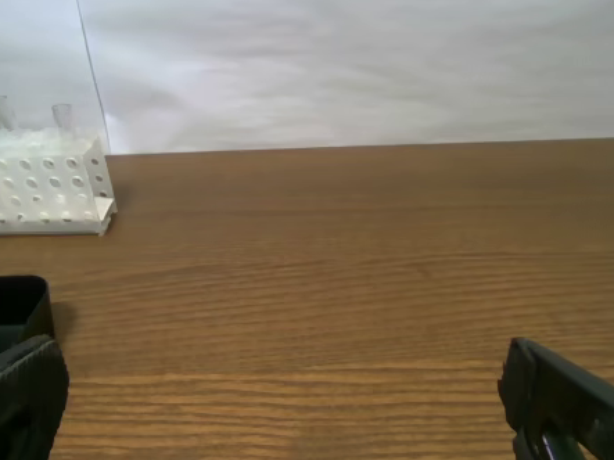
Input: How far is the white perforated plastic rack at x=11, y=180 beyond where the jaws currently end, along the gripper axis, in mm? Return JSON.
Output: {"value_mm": 294}
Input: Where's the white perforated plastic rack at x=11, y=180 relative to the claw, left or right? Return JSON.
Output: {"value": "left"}
